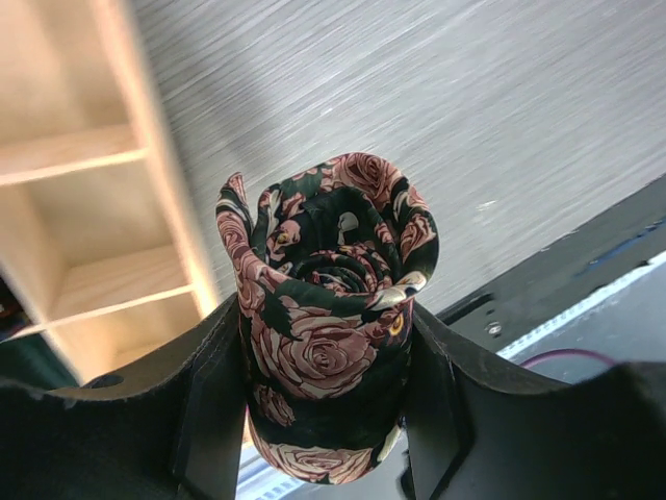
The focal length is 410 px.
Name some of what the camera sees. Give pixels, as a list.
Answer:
- rolled tie (328,260)

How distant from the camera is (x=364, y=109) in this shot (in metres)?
0.252

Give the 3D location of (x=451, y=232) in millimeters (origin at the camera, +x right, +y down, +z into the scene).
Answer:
(94, -16, 327)

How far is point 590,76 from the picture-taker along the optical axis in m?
0.292

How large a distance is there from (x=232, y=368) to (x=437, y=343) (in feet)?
0.159

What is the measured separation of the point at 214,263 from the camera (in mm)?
274

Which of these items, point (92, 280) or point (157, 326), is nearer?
point (92, 280)

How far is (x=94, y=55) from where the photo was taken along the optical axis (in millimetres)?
192

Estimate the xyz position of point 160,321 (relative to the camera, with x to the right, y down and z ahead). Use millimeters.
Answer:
(-117, 46, 274)

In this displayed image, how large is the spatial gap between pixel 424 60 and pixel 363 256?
0.177m

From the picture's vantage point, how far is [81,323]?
0.223 metres

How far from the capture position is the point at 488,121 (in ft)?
0.932

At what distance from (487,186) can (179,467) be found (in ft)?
0.983

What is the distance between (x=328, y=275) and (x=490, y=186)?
0.237 metres

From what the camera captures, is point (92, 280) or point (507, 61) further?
point (507, 61)

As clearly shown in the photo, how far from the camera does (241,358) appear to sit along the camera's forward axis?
107mm

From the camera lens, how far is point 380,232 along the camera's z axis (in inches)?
4.76

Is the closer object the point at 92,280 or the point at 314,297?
the point at 314,297
